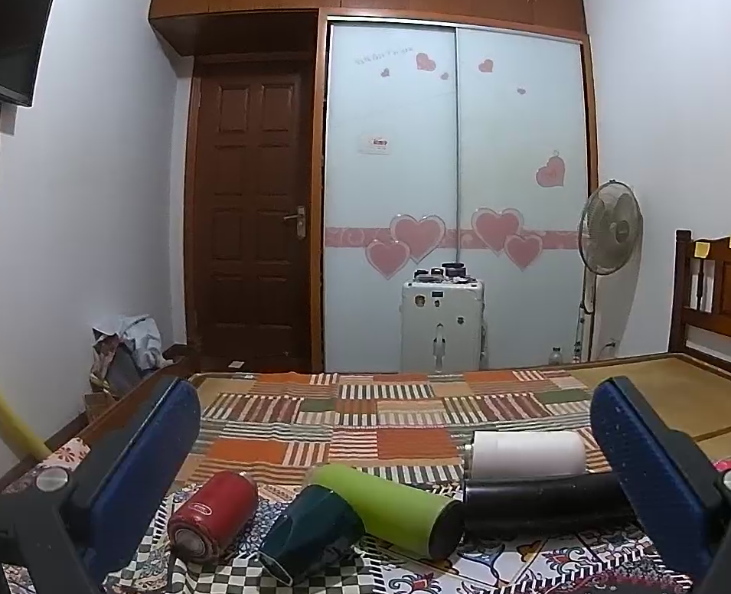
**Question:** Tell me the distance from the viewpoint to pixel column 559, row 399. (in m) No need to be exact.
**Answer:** 1.30

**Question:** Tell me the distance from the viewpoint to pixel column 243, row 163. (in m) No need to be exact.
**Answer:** 2.86

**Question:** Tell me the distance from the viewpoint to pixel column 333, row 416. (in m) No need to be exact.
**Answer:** 1.25

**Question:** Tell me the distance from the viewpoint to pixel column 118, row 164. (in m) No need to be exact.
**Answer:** 2.06

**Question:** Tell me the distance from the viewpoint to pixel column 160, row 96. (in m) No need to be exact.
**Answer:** 2.50

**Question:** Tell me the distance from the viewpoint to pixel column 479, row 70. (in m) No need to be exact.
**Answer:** 2.26

